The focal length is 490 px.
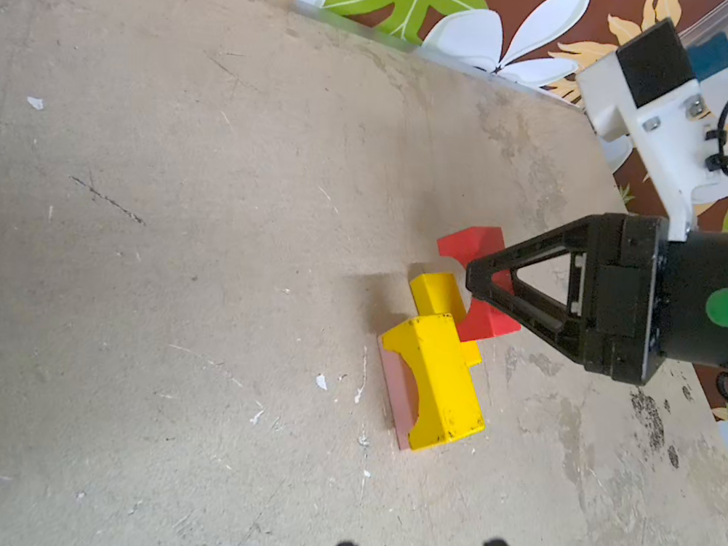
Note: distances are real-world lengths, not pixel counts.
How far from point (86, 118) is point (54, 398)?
0.380 ft

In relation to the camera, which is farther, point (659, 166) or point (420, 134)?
point (420, 134)

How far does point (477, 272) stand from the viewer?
26.1 centimetres

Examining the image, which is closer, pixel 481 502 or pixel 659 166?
pixel 659 166

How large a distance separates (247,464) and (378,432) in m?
0.070

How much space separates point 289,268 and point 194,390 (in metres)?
0.076

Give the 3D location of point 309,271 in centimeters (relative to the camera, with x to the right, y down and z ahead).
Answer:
(-2.7, 0.0, 26.9)

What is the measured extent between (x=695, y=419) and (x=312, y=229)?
1.503ft

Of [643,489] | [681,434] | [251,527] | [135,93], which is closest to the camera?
[251,527]

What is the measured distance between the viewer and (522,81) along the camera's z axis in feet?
1.857

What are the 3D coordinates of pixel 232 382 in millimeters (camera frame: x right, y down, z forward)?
(-56, 46, 223)

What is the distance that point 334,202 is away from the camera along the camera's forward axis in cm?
29.9

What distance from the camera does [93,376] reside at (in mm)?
195

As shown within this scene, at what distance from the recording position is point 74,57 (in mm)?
242

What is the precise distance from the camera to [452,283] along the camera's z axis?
307mm

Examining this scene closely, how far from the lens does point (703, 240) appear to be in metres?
0.196

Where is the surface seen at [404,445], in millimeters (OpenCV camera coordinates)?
(23, 85, 255)

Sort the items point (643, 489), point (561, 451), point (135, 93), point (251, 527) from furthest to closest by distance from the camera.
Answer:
point (643, 489) → point (561, 451) → point (135, 93) → point (251, 527)

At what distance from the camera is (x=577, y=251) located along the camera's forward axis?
0.698 feet

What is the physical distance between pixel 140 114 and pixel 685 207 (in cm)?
25.7

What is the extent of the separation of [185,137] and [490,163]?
0.260m

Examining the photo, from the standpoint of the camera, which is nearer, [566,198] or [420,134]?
[420,134]

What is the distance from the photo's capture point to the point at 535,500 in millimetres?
298
